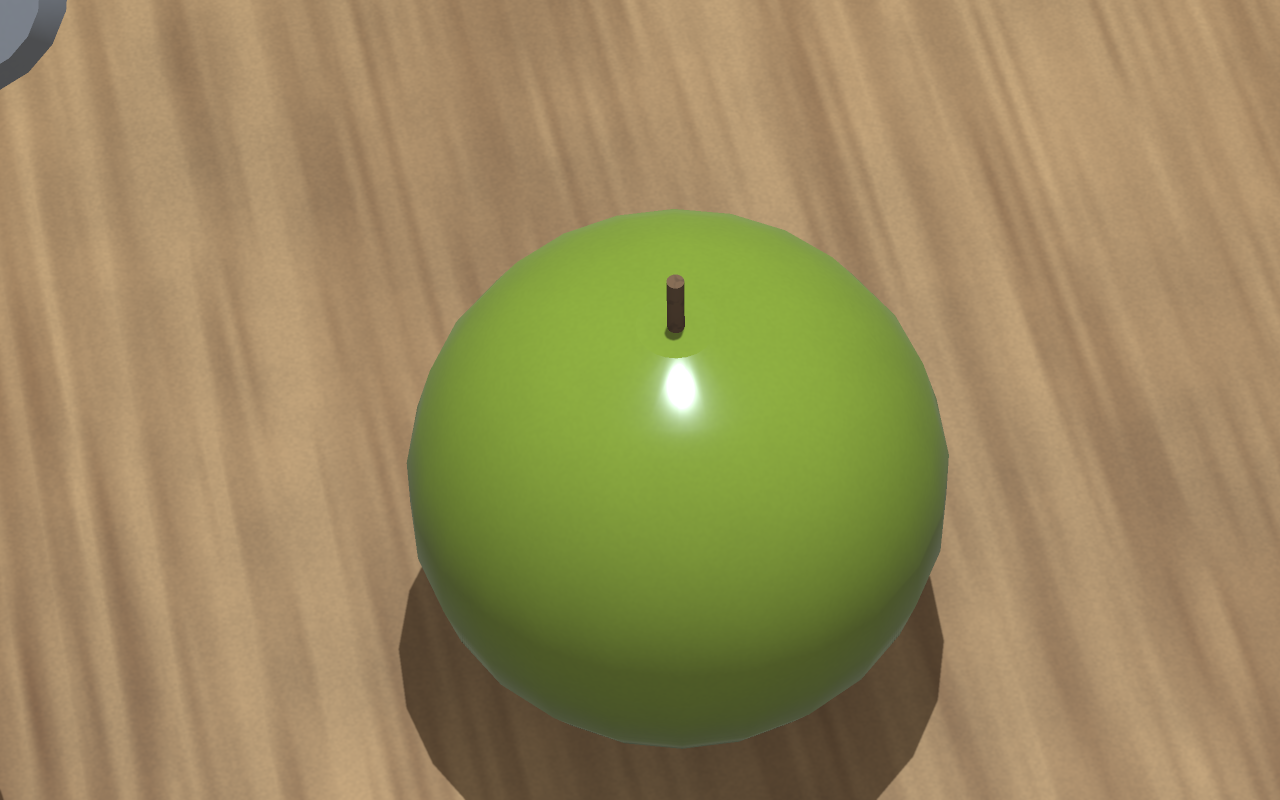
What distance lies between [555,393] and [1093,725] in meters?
0.11

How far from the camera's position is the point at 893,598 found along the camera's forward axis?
68.8 cm

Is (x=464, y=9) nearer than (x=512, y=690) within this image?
No

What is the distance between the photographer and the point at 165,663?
2.403ft

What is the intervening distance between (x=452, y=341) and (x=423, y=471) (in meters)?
0.02

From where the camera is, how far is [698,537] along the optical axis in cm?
66.9

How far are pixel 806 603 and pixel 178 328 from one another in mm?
142

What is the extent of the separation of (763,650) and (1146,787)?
0.07 metres

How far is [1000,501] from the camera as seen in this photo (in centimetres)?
74.8

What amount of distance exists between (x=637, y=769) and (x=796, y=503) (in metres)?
0.07

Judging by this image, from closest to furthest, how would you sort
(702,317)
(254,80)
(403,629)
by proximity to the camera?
(702,317) → (403,629) → (254,80)

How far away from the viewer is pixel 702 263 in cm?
68.6

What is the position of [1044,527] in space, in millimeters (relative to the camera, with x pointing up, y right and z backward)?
(-20, 63, -745)

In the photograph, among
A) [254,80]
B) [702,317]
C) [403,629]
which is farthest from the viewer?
[254,80]

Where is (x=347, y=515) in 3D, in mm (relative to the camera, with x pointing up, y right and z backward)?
(-18, -46, -749)

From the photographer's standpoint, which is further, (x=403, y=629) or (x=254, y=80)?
(x=254, y=80)

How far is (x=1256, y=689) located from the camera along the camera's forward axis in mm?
727

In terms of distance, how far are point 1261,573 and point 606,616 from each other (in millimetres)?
120

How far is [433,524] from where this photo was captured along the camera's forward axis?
2.265 feet

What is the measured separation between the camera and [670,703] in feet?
2.24

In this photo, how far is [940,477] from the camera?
2.284 feet

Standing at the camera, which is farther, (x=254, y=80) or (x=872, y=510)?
(x=254, y=80)

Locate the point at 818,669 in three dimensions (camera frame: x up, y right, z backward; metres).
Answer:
(-0.038, 0.025, -0.685)
